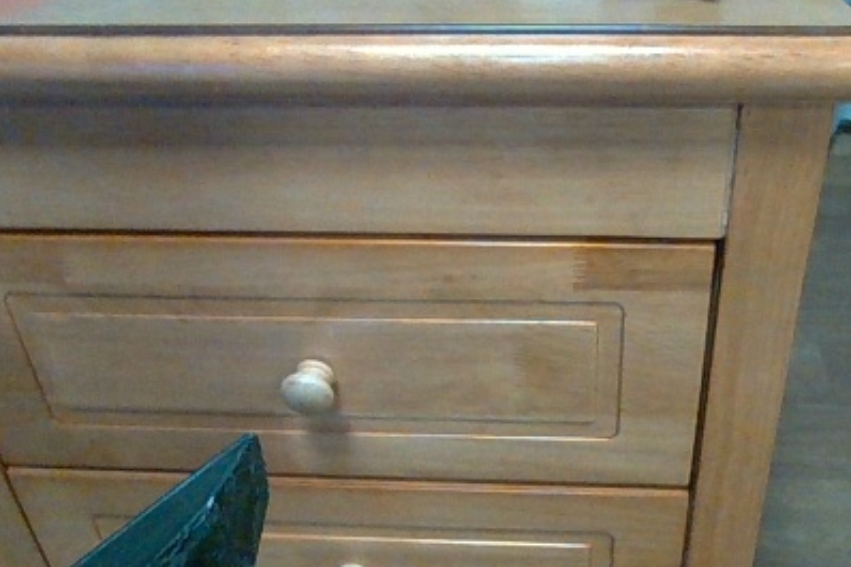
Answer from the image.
Would the top drawer at (313, 360) remain out ahead of the end effector after it moves 10 cm forward? yes
does the gripper need to shift left to line up with the top drawer at (313, 360) yes
